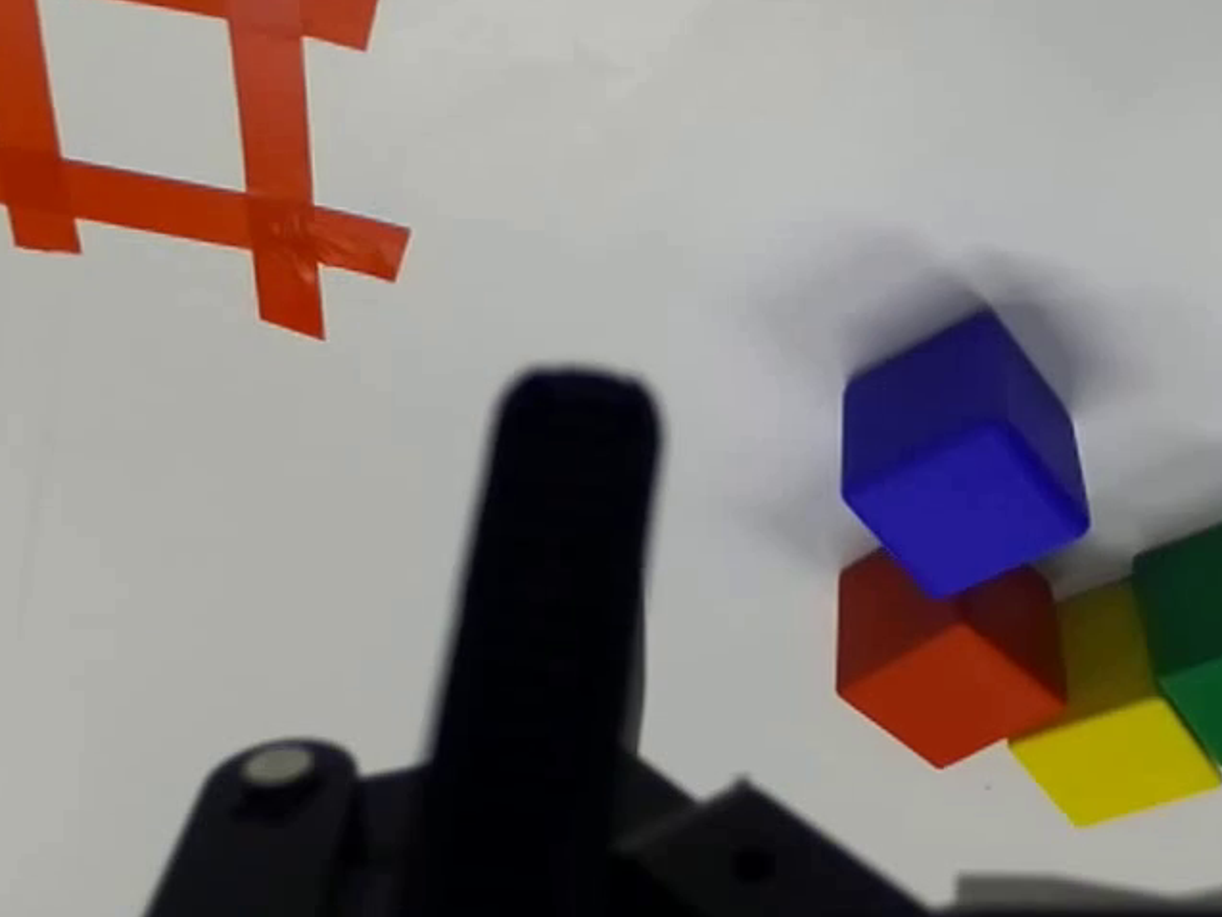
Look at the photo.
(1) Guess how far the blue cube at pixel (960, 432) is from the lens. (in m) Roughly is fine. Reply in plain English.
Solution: The distance between the lens and the blue cube at pixel (960, 432) is 0.33 m.
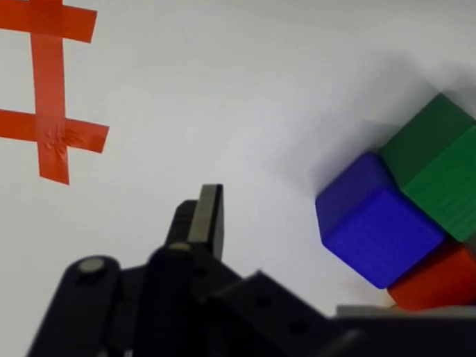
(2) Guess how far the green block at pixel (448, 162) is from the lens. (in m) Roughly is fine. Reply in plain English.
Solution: The distance between the lens and the green block at pixel (448, 162) is 0.24 m.
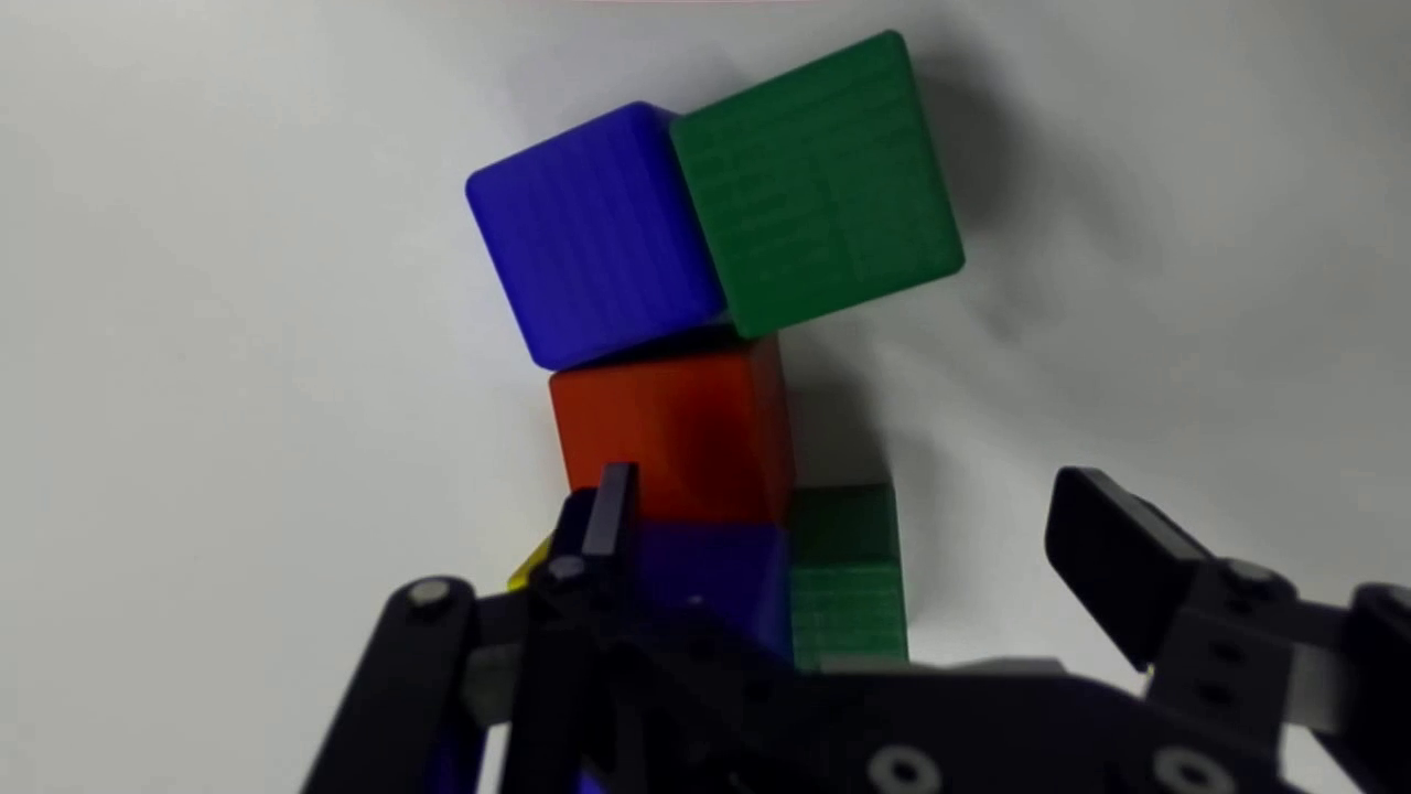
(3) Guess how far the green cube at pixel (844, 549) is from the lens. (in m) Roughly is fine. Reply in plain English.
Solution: The distance between the lens and the green cube at pixel (844, 549) is 0.18 m.
